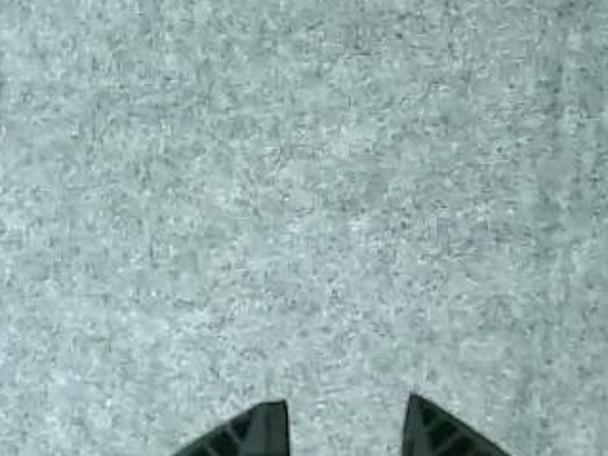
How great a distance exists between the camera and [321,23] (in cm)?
29.2

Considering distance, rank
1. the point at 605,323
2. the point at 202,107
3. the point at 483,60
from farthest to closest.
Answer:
the point at 202,107 → the point at 483,60 → the point at 605,323

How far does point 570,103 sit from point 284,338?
0.381ft

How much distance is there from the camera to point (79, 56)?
1.107ft

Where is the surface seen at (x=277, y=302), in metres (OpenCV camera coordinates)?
(-0.009, 0.025, 0.287)

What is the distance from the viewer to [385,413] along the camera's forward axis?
0.265m

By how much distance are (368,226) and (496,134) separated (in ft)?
0.160

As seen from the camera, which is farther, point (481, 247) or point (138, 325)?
point (138, 325)

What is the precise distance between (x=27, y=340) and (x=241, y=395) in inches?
3.78

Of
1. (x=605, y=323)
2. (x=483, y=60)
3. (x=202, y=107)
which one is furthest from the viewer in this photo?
(x=202, y=107)

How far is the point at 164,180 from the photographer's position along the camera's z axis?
31.3 cm

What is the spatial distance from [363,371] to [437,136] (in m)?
0.077

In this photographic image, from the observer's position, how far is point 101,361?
1.036 feet

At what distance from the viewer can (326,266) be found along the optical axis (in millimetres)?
280

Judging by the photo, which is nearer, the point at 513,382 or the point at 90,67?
the point at 513,382

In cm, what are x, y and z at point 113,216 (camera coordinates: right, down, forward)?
(-7.0, -0.4, 32.1)

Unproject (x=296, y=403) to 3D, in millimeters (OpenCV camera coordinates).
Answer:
(-3, 58, 279)

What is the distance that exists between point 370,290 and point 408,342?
21mm

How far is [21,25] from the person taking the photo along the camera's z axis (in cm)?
35.2

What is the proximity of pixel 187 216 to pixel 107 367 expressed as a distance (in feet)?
0.207

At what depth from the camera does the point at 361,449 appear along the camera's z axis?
26.8cm

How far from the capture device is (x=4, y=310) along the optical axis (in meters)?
0.339
